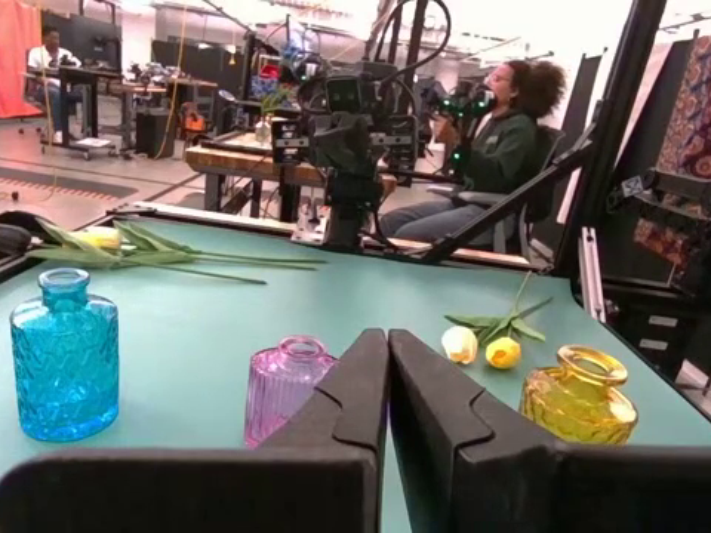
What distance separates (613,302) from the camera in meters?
0.758

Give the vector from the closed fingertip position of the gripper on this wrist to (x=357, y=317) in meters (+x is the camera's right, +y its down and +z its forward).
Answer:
(-0.006, 0.041, 0.463)

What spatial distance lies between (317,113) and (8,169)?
15.307 ft

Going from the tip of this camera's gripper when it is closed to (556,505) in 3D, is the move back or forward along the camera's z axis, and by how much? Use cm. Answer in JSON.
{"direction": "back", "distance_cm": 7.2}

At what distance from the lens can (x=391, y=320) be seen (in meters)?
0.581

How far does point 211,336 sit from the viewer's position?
48.2 cm

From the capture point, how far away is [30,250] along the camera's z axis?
0.574m

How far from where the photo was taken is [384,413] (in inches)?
2.71

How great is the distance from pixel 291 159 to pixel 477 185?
1.591 m

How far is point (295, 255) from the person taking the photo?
737 millimetres

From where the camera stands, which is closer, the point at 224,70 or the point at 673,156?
the point at 673,156

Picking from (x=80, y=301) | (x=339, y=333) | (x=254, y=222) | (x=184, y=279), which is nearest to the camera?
(x=80, y=301)

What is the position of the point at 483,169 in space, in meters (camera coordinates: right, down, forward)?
(0.534, -0.405, 2.018)

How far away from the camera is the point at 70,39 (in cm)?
463.5

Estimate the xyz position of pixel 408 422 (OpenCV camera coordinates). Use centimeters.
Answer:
(0.9, 2.7, 8.2)

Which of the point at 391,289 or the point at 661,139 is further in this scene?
the point at 661,139

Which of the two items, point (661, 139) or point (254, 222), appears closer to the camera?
point (254, 222)

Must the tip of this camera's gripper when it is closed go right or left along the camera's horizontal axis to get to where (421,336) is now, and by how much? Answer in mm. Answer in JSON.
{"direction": "right", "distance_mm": 67}

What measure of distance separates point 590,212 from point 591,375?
1.691ft

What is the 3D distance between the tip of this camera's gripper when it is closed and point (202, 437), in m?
0.285

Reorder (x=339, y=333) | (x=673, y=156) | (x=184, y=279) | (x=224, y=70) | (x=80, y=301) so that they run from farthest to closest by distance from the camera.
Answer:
1. (x=224, y=70)
2. (x=673, y=156)
3. (x=184, y=279)
4. (x=339, y=333)
5. (x=80, y=301)

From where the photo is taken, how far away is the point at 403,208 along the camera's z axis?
225.9 cm

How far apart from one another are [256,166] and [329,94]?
1.221 m

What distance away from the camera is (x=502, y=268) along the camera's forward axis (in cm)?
84.0

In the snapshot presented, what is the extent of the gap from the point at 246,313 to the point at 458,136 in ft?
5.336

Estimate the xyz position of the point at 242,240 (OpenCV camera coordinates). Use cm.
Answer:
(-18.1, -4.1, 76.3)

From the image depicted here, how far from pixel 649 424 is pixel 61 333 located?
0.497 metres
